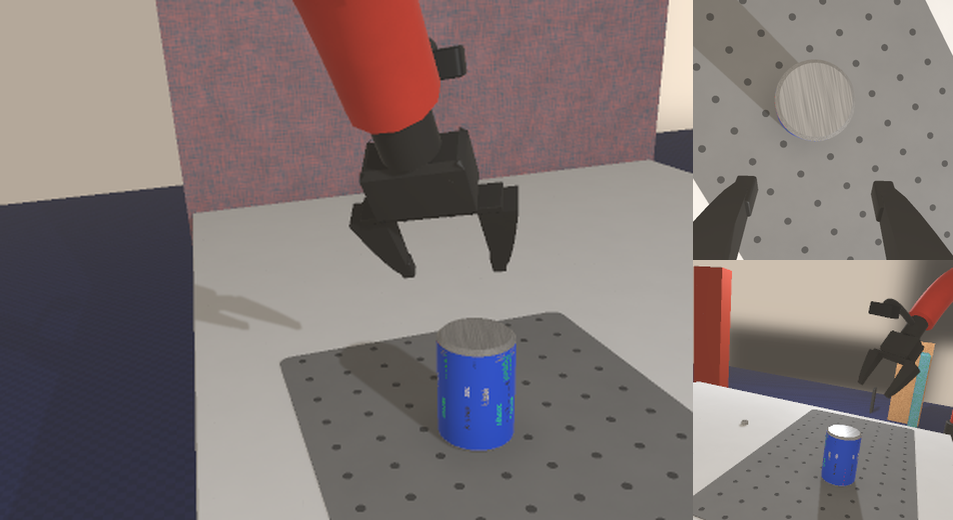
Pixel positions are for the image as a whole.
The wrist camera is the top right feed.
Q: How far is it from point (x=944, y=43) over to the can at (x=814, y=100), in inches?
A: 9.6 in
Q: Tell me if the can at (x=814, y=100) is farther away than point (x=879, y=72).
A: no
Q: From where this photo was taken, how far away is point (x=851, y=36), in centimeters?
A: 35.4 cm
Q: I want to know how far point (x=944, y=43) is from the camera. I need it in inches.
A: 14.8 in
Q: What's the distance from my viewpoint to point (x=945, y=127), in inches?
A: 14.8 in
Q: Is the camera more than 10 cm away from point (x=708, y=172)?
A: yes
